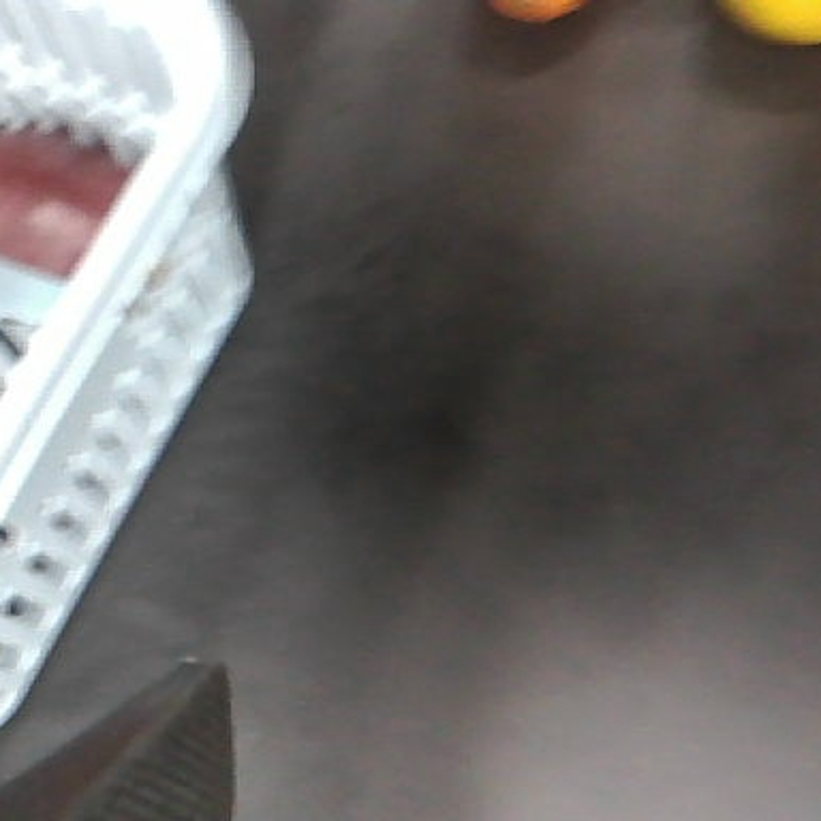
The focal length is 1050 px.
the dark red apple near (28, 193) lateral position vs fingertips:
left 18.9 cm
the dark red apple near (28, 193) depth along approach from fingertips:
29.4 cm
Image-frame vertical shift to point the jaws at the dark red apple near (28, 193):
up
